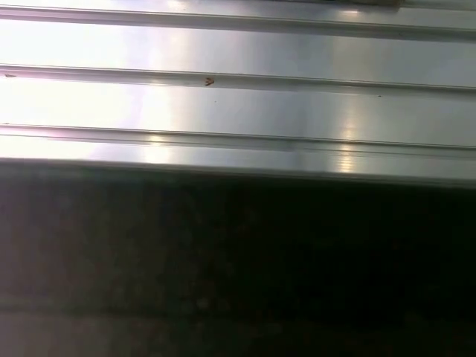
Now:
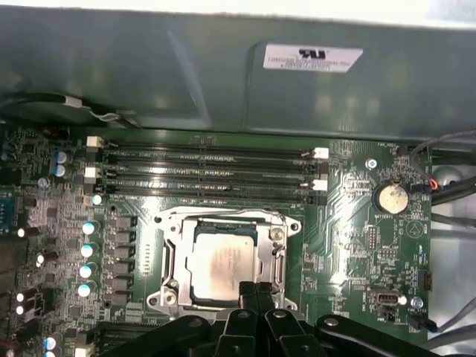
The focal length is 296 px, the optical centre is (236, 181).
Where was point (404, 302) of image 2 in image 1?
out of view
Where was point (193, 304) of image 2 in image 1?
out of view
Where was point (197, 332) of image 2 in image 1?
on the gripper
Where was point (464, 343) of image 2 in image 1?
out of view
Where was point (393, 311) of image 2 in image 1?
out of view
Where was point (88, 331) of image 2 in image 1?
out of view
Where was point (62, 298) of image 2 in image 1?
out of view
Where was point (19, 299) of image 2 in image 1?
out of view
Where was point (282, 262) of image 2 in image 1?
out of view
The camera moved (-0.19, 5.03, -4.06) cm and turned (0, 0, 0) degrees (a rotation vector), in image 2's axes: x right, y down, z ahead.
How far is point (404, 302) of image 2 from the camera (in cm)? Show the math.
In image 1: out of view, so can't triangulate
Estimated depth ~ 19.0 cm
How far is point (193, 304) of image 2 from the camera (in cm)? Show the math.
In image 1: out of view, so can't triangulate
Estimated depth ~ 19.7 cm
